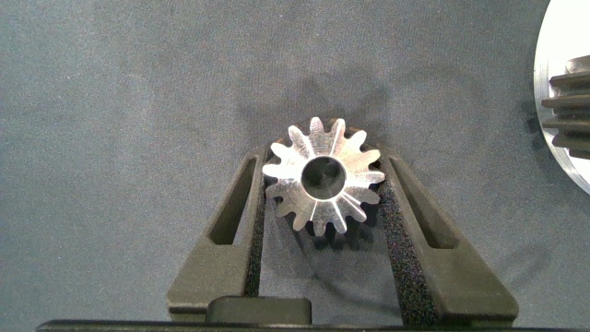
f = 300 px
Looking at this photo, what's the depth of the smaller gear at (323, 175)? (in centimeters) About 11.3 cm.
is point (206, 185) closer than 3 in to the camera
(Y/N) N.
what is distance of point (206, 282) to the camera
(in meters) About 0.067 m.
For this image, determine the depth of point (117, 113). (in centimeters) About 12.7 cm.
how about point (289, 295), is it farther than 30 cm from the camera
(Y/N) N.
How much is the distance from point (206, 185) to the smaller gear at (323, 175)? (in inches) About 2.1 in.
